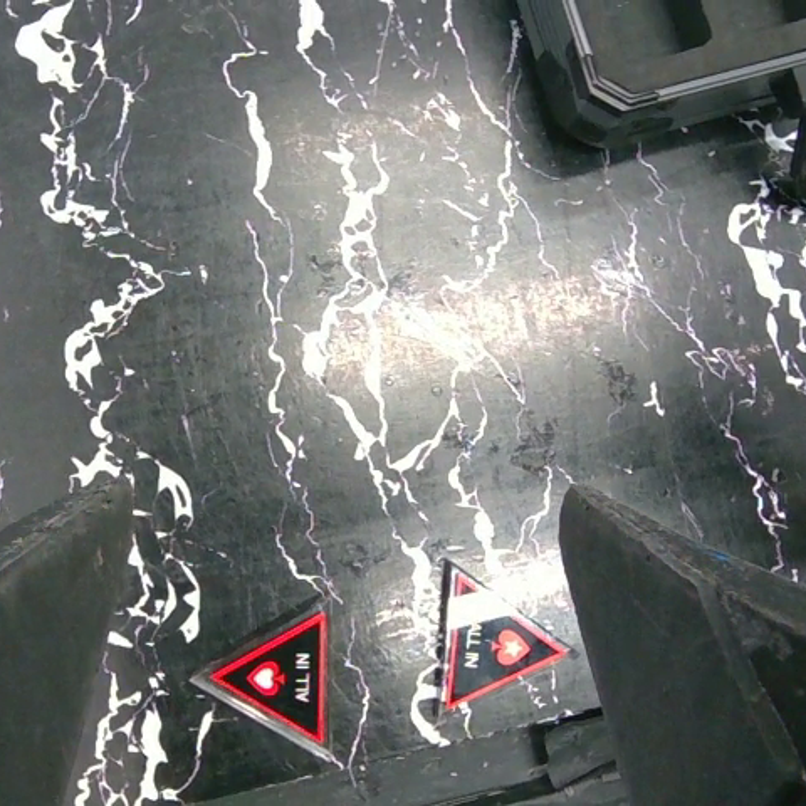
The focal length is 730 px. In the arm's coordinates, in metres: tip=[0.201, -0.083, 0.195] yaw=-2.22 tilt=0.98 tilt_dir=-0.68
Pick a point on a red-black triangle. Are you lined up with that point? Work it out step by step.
Red-black triangle: pixel (499, 647)
Spot straight below the gripper: (329, 490)
Error right in the picture ≈ 0.075 m
Error up in the picture ≈ -0.070 m
Picture right, in the arm's axes = (cos(yaw), sin(yaw)) = (cos(-2.22), sin(-2.22)) = (-0.605, -0.797)
Picture up, in the arm's axes = (-sin(yaw), cos(yaw)) = (0.797, -0.605)
Move = error right × picture right + error up × picture up = 0.075 × (-0.605, -0.797) + (-0.070) × (0.797, -0.605) = (-0.101, -0.017) m
New position = tip + move = (0.201, -0.083) + (-0.101, -0.017) = (0.100, -0.100) m
Length of the move = √((-0.101)² + (-0.017)²) = 0.102 m
Lined up (within 0.02 m)? 0.102 ≥ 0.02, so no
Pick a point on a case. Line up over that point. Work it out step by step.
Case: pixel (652, 66)
Spot straight below the gripper: (329, 490)
Error right in the picture ≈ 0.132 m
Error up in the picture ≈ 0.174 m
Picture right, in the arm's axes = (cos(yaw), sin(yaw)) = (cos(-2.22), sin(-2.22)) = (-0.605, -0.797)
Picture up, in the arm's axes = (-sin(yaw), cos(yaw)) = (0.797, -0.605)
Move = error right × picture right + error up × picture up = 0.132 × (-0.605, -0.797) + 0.174 × (0.797, -0.605) = (0.059, -0.210) m
New position = tip + move = (0.201, -0.083) + (0.059, -0.210) = (0.260, -0.293) m
Length of the move = √(0.059² + (-0.210)²) = 0.218 m
Already lined up (within 0.02 m)? 0.218 ≥ 0.02, so no
